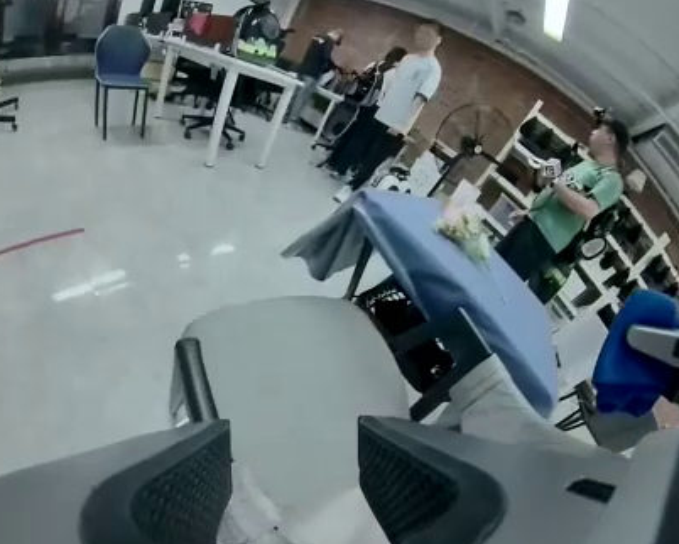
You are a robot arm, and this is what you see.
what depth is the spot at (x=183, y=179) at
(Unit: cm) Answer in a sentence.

From the viewpoint of this photo, the spot at (x=183, y=179) is 141 centimeters away.

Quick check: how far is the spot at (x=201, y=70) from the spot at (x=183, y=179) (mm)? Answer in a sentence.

distance from the spot at (x=201, y=70) to the spot at (x=183, y=179) is roughly 1417 millimeters

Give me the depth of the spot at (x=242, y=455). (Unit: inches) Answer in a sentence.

The depth of the spot at (x=242, y=455) is 11 inches.

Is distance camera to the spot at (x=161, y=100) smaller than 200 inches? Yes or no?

yes

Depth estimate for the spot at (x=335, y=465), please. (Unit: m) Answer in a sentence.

The range from the camera to the spot at (x=335, y=465) is 0.33 meters.

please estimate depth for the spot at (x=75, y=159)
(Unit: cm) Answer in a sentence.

The spot at (x=75, y=159) has a depth from the camera of 102 centimeters.

